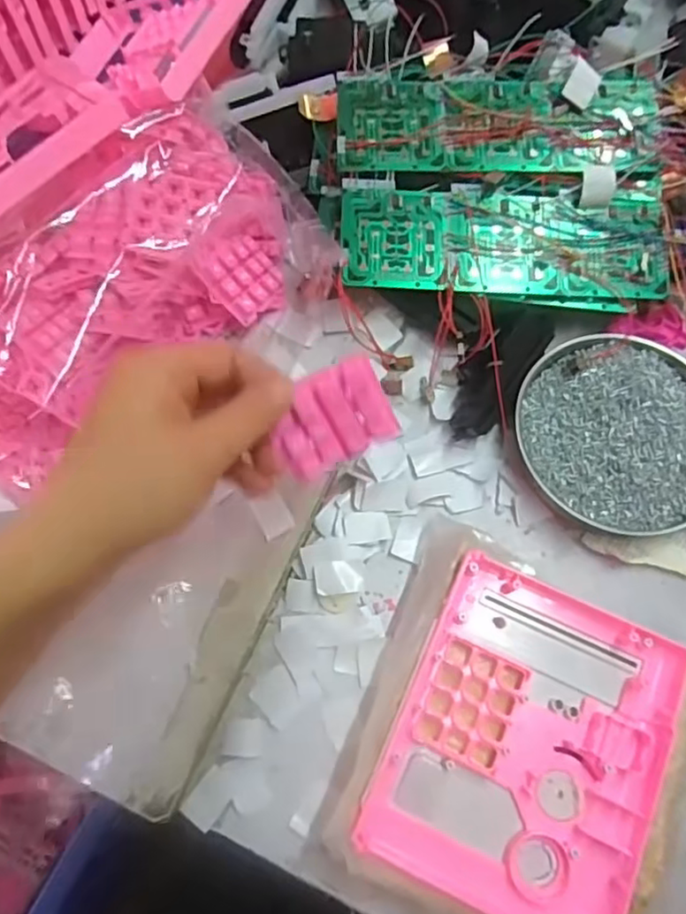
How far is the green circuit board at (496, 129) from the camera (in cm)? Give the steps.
Edges: (336, 125), (659, 125)
Physical size ≈ 21.9 cm
Apparent size = 659 − 336 = 323 px
Focal length ≈ 620 px
Distance = focal length × physical size ÷ apparent size = 620 × 21.9 ÷ 323 = 42.0 cm
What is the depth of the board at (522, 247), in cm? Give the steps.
Edges: (339, 230), (667, 262)
Physical size ≈ 21.8 cm
Apparent size = √((667 − 339)² + (262 − 230)²) = 330 px
Distance = focal length × physical size ÷ apparent size = 620 × 21.8 ÷ 330 = 41.0 cm
